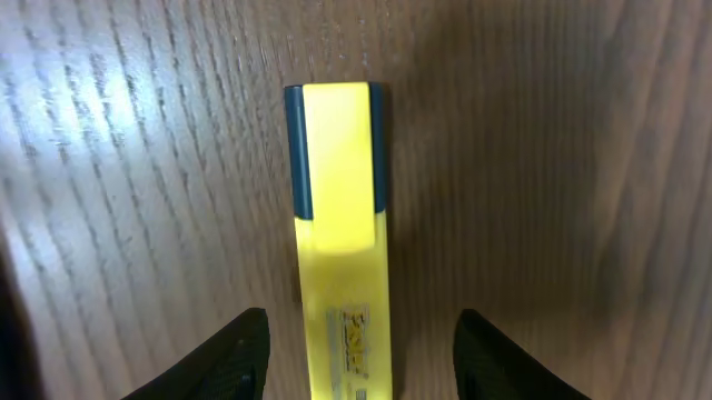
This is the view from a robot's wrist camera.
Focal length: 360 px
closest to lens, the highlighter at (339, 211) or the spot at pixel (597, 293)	highlighter at (339, 211)
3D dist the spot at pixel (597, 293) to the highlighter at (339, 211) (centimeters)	10.8
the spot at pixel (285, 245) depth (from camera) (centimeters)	10.7
